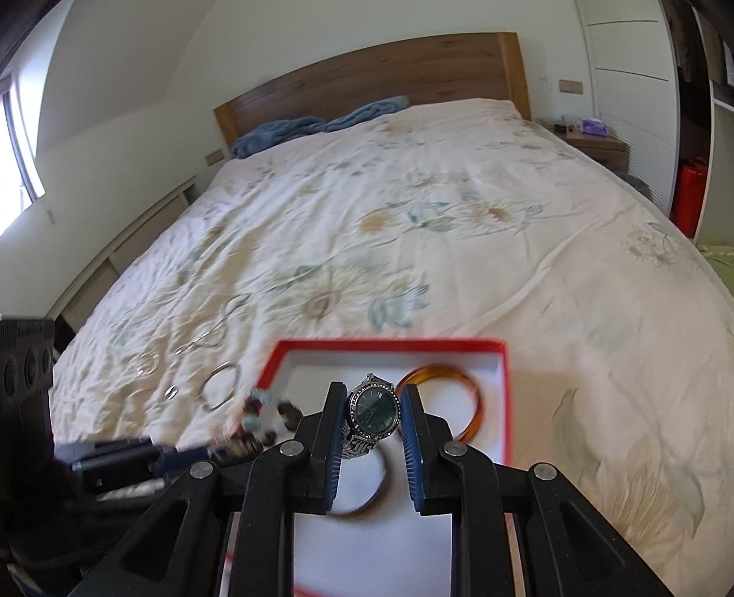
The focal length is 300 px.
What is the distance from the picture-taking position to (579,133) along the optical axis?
3.651 ft

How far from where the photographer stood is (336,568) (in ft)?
0.479

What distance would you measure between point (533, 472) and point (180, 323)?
48.9 cm

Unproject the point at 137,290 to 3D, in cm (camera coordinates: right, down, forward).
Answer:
(-66.8, -3.4, 68.0)

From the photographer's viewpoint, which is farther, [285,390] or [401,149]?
[401,149]

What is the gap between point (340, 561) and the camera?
0.150 metres

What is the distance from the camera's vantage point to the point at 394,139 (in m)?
0.974

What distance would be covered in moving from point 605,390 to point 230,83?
85.74 inches

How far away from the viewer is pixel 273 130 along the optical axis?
128.0 centimetres

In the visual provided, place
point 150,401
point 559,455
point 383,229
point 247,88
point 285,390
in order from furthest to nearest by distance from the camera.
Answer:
point 247,88
point 383,229
point 150,401
point 285,390
point 559,455

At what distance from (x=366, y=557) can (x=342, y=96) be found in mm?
1807

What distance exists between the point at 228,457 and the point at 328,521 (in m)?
0.106

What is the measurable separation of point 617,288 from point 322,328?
1.093 feet

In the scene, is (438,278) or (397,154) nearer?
(438,278)

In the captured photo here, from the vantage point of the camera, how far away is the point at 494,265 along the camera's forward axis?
322 millimetres

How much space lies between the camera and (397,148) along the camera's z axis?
0.892 m

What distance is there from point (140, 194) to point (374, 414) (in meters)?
2.107

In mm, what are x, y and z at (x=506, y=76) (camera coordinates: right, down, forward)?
(739, -1220, 1149)

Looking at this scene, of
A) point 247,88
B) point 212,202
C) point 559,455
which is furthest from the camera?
point 247,88

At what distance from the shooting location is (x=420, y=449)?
0.077 m

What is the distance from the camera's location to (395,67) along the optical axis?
124.2 cm

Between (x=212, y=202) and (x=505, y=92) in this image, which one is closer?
(x=212, y=202)

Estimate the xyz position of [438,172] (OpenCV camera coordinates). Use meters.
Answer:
(0.162, -0.292, 0.628)
